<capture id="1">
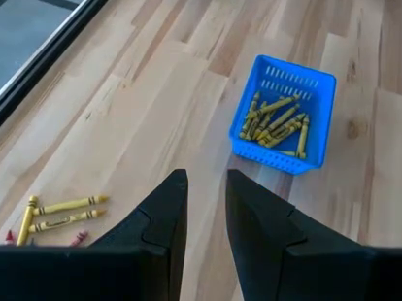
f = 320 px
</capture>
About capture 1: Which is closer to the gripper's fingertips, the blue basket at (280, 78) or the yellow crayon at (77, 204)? the yellow crayon
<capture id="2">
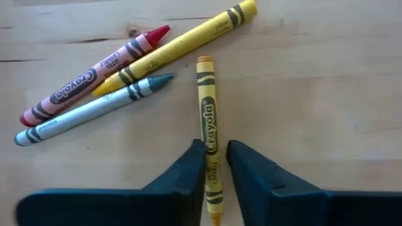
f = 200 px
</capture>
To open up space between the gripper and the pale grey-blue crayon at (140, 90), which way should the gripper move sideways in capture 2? right
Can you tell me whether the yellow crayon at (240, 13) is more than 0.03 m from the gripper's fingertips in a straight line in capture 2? yes
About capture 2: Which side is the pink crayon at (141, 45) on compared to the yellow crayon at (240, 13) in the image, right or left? left
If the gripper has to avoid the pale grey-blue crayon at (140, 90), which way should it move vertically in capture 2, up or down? down
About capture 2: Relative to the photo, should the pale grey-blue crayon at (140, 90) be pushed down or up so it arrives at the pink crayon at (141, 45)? up
